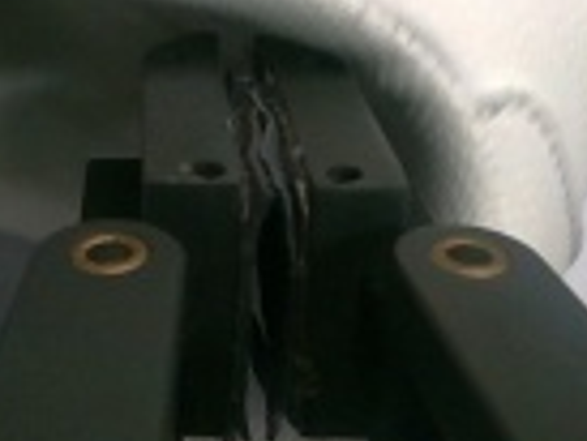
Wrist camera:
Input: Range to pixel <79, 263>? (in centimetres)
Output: 7.5 cm.
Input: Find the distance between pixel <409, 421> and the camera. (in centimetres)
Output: 8.2 cm.
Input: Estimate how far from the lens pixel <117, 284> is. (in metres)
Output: 0.073 m.
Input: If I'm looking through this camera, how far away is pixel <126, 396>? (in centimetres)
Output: 6.2 cm.
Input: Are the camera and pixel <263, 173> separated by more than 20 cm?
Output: No.
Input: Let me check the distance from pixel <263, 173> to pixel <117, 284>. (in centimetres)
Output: 2.6 cm.
